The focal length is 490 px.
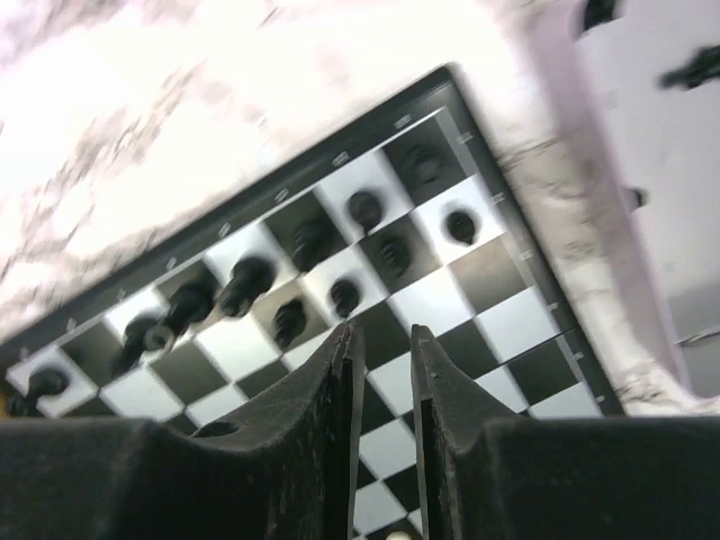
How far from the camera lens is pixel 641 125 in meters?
0.218

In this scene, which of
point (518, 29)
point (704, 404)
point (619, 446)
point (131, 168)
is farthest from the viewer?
point (704, 404)

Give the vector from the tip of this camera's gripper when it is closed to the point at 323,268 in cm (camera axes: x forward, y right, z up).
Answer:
(8.7, -2.5, 2.1)

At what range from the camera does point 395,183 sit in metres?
0.220

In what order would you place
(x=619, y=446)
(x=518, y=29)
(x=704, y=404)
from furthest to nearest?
(x=704, y=404), (x=518, y=29), (x=619, y=446)

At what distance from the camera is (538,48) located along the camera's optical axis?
211 mm

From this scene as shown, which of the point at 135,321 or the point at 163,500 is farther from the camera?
the point at 135,321

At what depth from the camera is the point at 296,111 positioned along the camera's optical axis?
0.747 feet

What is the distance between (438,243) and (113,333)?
0.550 ft

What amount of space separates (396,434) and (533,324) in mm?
97

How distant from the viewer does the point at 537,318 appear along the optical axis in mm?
240

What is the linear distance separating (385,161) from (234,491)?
18.2cm

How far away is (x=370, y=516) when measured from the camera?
0.953 feet

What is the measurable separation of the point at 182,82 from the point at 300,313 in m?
0.118

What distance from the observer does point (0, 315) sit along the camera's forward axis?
0.272m

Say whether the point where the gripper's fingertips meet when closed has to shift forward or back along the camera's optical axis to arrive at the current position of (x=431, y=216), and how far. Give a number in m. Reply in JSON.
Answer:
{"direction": "forward", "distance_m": 0.075}

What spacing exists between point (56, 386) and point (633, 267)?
28.9 cm

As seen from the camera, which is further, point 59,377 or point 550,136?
point 59,377

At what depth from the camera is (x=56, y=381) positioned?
25.9 centimetres

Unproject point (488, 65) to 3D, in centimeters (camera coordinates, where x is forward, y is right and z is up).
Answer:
(21.5, 5.8, 9.2)

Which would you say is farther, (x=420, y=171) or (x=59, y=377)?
(x=59, y=377)

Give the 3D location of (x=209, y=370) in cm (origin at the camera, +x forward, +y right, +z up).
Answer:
(25.9, -7.7, -5.2)

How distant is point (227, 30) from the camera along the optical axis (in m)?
0.217

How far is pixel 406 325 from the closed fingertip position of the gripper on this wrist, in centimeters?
9.7

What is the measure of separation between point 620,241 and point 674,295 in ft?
0.203

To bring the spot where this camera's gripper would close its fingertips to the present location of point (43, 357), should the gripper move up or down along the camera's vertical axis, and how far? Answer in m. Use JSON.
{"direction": "down", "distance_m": 0.025}

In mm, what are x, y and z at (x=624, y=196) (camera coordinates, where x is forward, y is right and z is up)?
(185, 105, 29)
